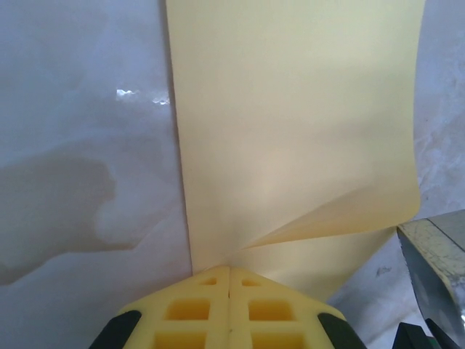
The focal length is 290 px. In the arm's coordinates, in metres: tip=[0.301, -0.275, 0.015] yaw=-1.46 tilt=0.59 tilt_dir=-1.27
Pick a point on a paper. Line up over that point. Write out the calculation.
Paper: pixel (294, 90)
Going straight down, the gripper lands at: (228, 279)
Error right in the picture ≈ 0.022 m
Error up in the picture ≈ 0.060 m
Picture right, in the arm's axes = (cos(yaw), sin(yaw)) = (cos(-1.46), sin(-1.46)) = (0.111, -0.994)
Picture up, in the arm's axes = (-sin(yaw), cos(yaw)) = (0.994, 0.111)
Move = error right × picture right + error up × picture up = 0.022 × (0.111, -0.994) + 0.060 × (0.994, 0.111) = (0.062, -0.015) m
Goal = tip + move = (0.301, -0.275) + (0.062, -0.015) = (0.363, -0.290) m
Length of the move = √(0.062² + (-0.015)²) = 0.064 m
Lined up already (within 0.02 m)? 0.064 ≥ 0.02, so no
